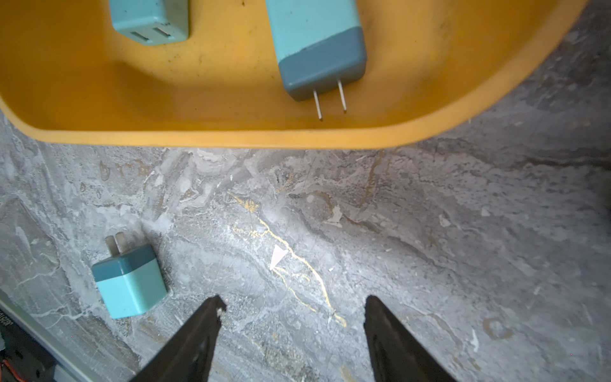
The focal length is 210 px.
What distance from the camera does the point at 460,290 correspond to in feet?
0.398

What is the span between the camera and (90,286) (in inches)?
8.37

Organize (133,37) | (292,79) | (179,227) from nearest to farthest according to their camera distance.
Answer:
(292,79), (133,37), (179,227)

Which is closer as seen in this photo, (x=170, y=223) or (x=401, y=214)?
(x=401, y=214)

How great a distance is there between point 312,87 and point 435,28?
69mm

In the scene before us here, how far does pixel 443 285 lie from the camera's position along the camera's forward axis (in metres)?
0.124

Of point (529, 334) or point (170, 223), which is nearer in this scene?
point (529, 334)

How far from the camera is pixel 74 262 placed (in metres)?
0.214

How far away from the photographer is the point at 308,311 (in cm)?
15.0

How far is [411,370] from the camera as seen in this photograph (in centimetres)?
6.1

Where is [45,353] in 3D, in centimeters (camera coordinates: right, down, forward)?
(-28.6, 17.6, 24.4)

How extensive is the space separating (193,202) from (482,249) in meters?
0.188

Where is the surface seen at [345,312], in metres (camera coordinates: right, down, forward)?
(0.033, 0.076, 0.142)

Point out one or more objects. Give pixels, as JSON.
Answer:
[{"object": "yellow tray", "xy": [231, 138]}]

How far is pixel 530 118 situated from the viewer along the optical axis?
0.339ft

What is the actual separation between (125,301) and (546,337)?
26.7 cm

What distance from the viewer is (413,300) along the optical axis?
0.129 metres

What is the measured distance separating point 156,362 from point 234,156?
11.2 cm
